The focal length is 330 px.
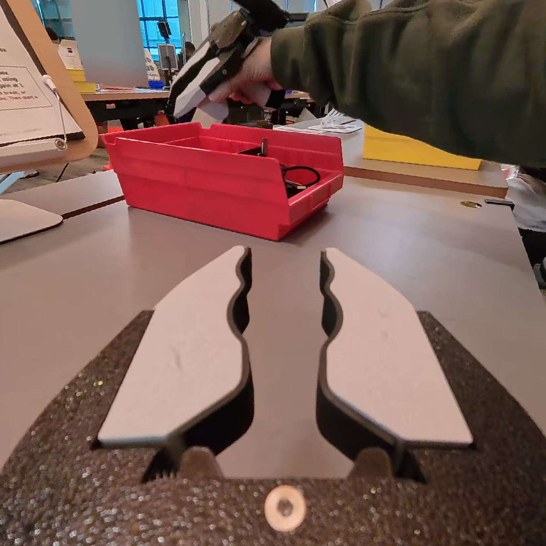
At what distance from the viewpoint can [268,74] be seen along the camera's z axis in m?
0.434

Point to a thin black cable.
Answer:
(301, 176)

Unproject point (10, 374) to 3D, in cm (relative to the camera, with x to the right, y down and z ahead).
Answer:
(-17.7, 6.9, 23.4)

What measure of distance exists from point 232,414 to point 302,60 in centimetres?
43.9

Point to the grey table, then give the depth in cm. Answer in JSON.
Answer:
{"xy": [428, 252], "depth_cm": 41.0}

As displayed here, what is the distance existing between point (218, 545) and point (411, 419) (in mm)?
40

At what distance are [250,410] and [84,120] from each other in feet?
1.629

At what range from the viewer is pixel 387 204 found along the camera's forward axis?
567 mm

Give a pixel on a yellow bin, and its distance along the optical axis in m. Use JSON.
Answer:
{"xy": [420, 152], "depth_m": 0.770}

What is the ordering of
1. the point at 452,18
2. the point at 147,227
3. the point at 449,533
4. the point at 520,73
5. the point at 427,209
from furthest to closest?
1. the point at 427,209
2. the point at 147,227
3. the point at 452,18
4. the point at 520,73
5. the point at 449,533

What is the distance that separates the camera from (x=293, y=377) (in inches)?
9.09

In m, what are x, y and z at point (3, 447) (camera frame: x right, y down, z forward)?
(-0.146, 0.096, 0.188)

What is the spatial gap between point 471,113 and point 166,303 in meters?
0.389

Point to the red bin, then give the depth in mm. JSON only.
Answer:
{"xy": [217, 182], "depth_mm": 419}

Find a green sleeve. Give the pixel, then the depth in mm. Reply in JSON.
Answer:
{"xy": [471, 70], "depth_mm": 328}

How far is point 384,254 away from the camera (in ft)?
1.316

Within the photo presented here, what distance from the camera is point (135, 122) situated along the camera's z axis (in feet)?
7.811

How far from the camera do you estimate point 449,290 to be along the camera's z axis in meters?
0.333

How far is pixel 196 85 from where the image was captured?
1.418 feet

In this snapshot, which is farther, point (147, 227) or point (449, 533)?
point (147, 227)

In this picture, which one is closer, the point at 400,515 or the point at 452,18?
the point at 400,515

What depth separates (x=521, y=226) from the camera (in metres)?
1.006
